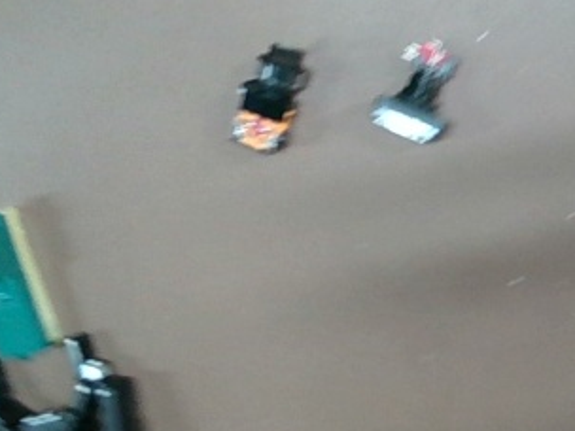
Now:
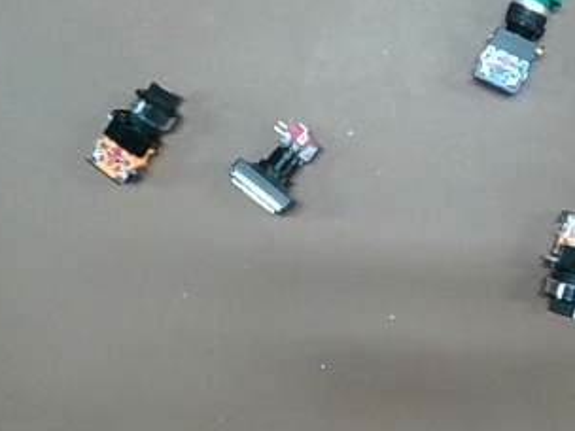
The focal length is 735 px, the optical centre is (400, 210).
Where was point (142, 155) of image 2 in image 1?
[283, 120]
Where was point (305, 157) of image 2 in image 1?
[443, 75]
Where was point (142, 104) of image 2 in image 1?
[269, 69]
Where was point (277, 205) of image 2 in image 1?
[428, 132]
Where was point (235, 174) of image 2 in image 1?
[378, 113]
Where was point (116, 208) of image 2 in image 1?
[272, 179]
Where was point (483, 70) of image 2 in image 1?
out of view
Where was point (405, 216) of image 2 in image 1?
[562, 107]
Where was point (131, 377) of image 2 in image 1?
[332, 335]
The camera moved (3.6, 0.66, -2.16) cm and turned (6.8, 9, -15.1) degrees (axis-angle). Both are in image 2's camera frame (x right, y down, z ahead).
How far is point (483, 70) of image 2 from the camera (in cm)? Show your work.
Same point in image 1: out of view, so can't triangulate
Depth by eye ≈ 52.6 cm
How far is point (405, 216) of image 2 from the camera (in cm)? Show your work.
Same point in image 1: (562, 107)
Lens distortion: small
With the camera's turn undone = (562, 107) rotated by (-6.8, -9, 15.1) degrees = (454, 225)
Shift in x = 454 - 405 = 49 px
Pixels from centre = 454 - 400 = 54 px
Depth = (focal length * move right - pixels from centre * move ahead) / shift = (735 * 3.6 - 54 * (-2.16)) / 49 = (2646 - (-116.64)) / 49 = 2762.64 / 49 = 56.4 cm
